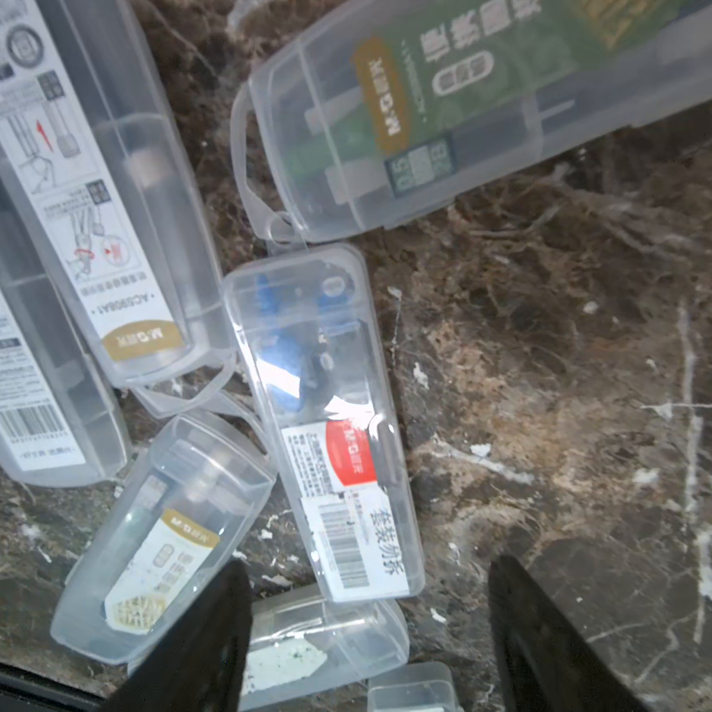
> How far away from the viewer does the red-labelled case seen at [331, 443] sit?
From the viewpoint of this photo, the red-labelled case seen at [331, 443] is 128 millimeters away.
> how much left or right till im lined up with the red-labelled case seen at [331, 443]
The off-center distance of the red-labelled case seen at [331, 443] from the gripper centerline is 13 millimeters left.
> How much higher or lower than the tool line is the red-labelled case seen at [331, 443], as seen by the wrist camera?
The gripper's vertical error to the red-labelled case seen at [331, 443], expressed in its own frame, is 7 millimeters up.
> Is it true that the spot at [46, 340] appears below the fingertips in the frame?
No.
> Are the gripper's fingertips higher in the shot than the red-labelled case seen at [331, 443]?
No.
